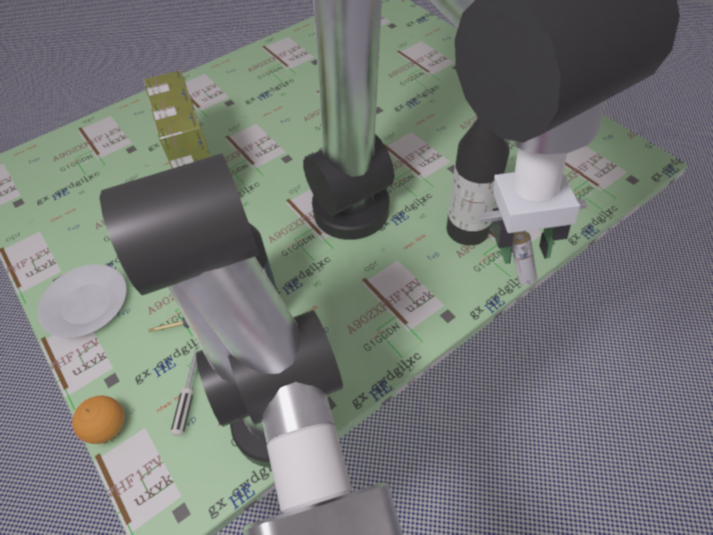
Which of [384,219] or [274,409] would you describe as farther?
[384,219]

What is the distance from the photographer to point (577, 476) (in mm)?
1518

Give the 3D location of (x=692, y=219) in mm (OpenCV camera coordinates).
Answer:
(1289, -183, 2042)

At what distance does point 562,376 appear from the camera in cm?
169.5

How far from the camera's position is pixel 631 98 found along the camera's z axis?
2475mm

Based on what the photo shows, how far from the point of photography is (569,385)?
66.02 inches

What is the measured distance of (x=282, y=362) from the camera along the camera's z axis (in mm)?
506

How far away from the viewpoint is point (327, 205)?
2.914 ft

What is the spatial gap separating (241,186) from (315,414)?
0.621 meters

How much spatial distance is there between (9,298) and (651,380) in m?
2.241

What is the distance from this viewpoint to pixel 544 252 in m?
0.560

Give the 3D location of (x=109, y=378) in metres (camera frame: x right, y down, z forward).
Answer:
(-0.372, 0.167, 0.801)

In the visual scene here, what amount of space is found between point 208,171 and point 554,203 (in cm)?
30.6

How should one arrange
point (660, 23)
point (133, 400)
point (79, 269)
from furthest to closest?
point (79, 269) > point (133, 400) > point (660, 23)

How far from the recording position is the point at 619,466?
1.529 m

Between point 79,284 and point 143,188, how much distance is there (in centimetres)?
59.6

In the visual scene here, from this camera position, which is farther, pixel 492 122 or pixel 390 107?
pixel 390 107
